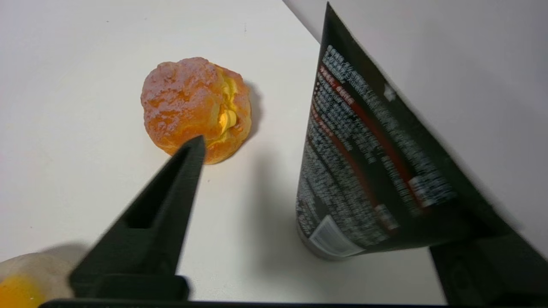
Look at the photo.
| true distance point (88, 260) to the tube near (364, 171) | 7.2 centimetres |
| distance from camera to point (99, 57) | 29.4 centimetres |
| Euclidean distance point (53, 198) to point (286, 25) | 26.9 centimetres |
